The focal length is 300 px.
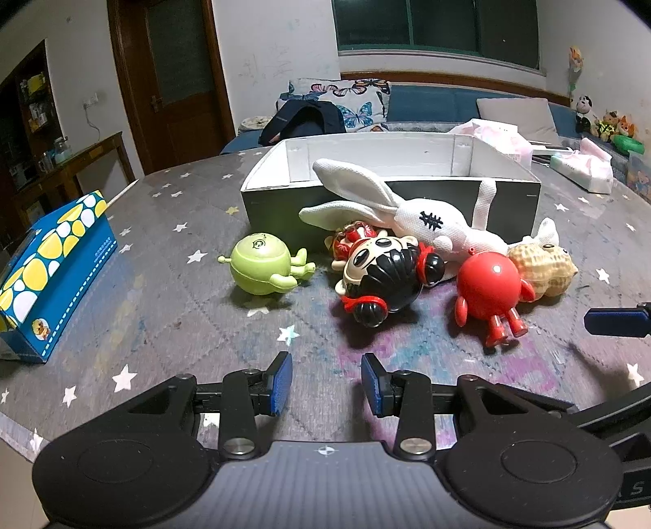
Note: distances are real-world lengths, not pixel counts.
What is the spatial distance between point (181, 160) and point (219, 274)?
2.464 m

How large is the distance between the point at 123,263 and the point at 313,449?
0.381 m

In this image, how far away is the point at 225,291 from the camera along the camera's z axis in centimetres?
26.2

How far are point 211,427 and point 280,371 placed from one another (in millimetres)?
84

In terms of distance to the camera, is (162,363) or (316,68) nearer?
(162,363)

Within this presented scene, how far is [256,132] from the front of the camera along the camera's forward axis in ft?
4.510

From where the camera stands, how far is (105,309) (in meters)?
0.261

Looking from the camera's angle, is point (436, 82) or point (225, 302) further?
point (436, 82)

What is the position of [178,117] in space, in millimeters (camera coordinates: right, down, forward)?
(-1212, -1370, 1948)

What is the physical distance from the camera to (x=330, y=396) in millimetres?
176

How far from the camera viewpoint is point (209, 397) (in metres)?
0.090

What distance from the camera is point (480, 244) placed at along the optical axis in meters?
0.215

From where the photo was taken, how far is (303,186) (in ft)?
0.792

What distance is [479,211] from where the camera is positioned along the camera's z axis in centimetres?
21.4

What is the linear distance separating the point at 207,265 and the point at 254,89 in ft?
6.517

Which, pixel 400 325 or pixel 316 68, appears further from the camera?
pixel 316 68

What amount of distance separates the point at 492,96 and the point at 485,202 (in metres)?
2.160

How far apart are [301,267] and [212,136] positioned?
2342 millimetres

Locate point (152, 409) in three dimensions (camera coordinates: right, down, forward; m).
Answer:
(-0.053, 0.037, 0.075)

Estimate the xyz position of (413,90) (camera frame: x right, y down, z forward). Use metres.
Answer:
(0.550, -1.260, 1.591)

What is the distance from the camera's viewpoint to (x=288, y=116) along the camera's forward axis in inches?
45.44

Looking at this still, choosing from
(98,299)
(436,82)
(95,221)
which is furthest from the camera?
(436,82)

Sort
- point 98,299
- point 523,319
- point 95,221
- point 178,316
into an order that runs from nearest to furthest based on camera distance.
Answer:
point 523,319 → point 178,316 → point 98,299 → point 95,221
